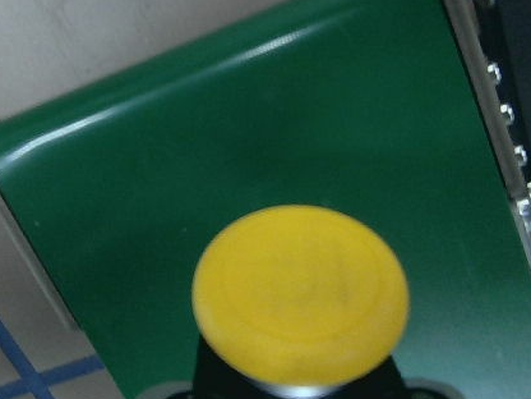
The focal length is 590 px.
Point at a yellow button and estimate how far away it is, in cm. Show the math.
Position in the image: (301, 290)
Edge pixels: (193, 296), (407, 296)
Span in the image = 407 - 193 = 214 px
Physical span ~ 4.7 cm
Depth = focal length * physical span / span in the image = 590 * 4.7 / 214 = 13.0 cm
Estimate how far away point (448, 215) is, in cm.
18.4
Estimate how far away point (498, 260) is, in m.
0.189
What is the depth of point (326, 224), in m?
0.138
